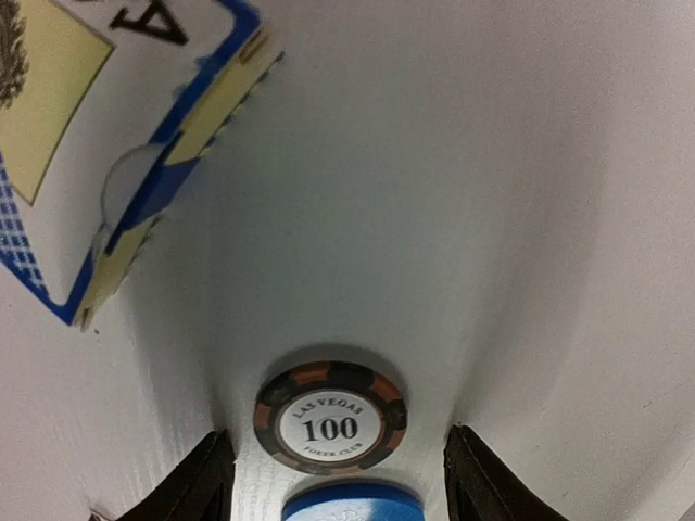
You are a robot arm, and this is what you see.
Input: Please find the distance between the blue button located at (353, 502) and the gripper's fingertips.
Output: 2 centimeters
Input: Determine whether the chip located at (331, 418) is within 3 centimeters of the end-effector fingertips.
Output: yes
